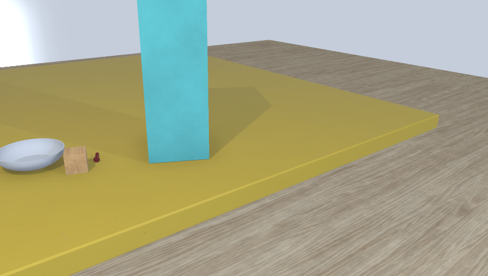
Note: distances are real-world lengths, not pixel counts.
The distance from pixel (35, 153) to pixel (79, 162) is 0.102 m.
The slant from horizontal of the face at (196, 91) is 90 deg.
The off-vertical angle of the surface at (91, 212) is 90 deg.
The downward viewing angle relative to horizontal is 21 deg.
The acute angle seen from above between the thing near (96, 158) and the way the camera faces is 16 deg.
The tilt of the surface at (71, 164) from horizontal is 90 deg.
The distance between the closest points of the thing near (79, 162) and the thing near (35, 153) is 0.006 m.
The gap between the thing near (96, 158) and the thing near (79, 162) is 0.008 m.
